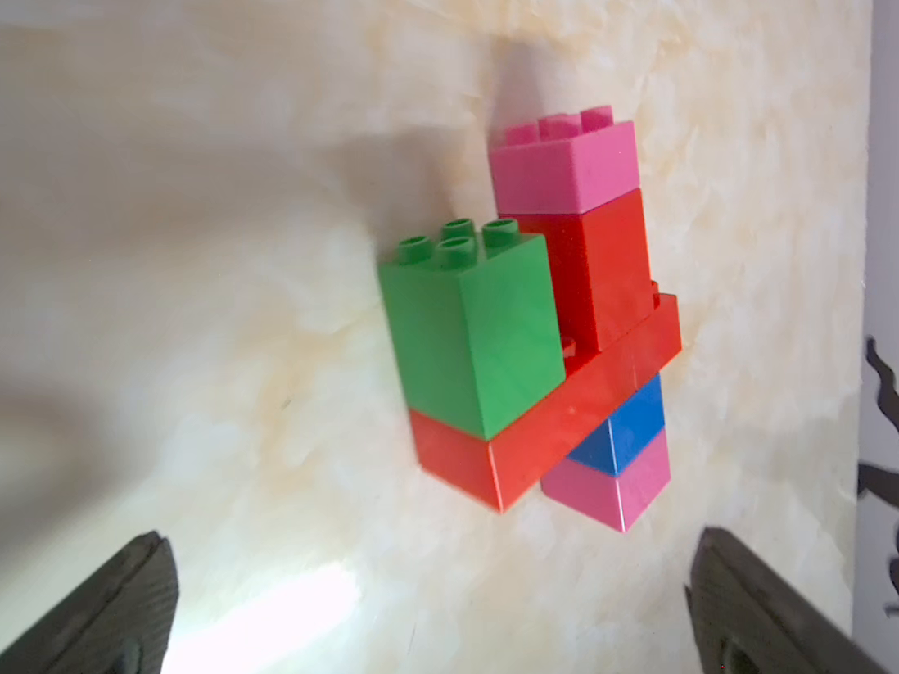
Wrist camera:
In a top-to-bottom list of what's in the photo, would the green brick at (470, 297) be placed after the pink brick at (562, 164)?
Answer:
Yes.
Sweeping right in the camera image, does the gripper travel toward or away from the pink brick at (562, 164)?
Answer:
Toward.
